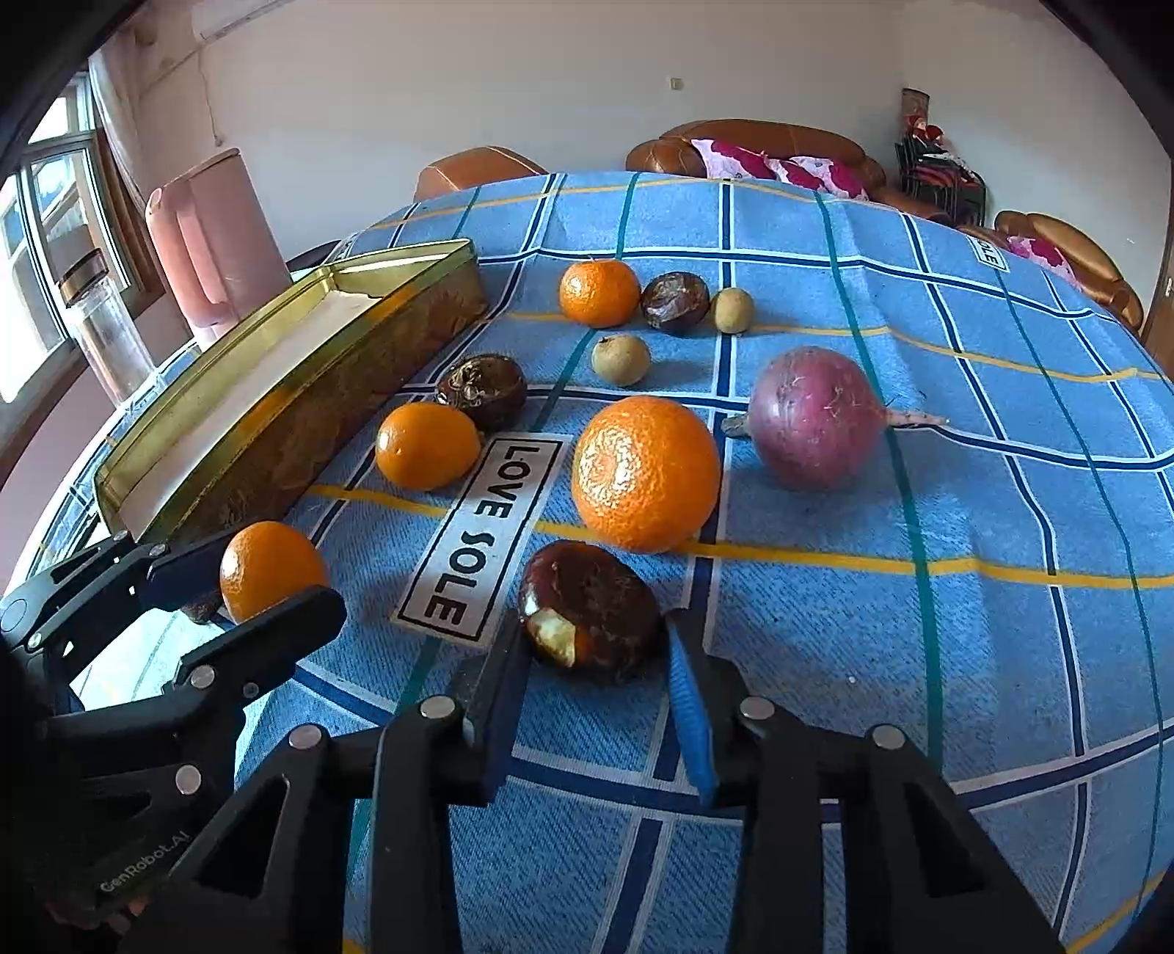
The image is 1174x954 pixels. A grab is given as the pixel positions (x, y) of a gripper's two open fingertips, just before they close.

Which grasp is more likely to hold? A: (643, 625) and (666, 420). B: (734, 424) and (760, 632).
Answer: A

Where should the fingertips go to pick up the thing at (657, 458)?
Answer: [[536, 518], [748, 488]]

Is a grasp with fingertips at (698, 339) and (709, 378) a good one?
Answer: No

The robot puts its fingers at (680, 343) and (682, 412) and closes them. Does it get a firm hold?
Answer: No

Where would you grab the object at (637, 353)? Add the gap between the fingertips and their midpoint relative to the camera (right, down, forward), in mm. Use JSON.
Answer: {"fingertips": [[559, 379], [685, 367]], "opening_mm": 60, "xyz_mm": [14, -62, 205]}

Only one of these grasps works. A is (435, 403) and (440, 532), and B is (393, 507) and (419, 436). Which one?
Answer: B

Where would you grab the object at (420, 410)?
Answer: [[376, 482], [499, 444]]

